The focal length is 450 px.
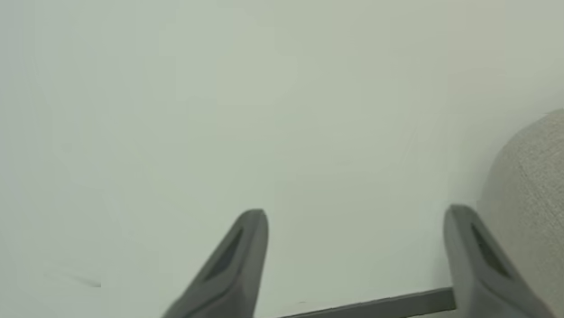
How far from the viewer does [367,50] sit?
0.435 metres

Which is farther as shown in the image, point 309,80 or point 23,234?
point 23,234

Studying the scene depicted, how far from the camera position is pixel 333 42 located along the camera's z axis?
0.435 meters

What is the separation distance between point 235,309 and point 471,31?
0.408 m

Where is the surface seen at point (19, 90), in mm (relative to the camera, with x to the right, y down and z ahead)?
(-268, -69, 494)

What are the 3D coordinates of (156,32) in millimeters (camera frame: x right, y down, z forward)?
(-117, -118, 449)

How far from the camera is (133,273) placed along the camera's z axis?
625 mm

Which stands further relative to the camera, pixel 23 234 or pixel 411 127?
pixel 23 234

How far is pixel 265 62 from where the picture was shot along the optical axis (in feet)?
1.486

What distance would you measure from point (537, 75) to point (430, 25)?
0.122 m

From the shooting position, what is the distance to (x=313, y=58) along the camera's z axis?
44.6cm

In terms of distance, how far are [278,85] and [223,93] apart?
5.7 cm

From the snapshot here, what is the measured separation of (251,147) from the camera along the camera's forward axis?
50.4cm

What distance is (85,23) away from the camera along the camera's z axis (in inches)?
17.76

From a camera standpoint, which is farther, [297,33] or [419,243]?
[419,243]

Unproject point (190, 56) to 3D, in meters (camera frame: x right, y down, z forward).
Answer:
(-0.087, -0.099, 0.457)

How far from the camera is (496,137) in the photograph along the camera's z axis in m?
0.468

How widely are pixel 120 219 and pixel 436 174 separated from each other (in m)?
0.389

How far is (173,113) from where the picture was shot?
49.1cm

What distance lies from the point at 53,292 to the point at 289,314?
338mm

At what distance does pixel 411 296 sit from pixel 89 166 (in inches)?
17.86
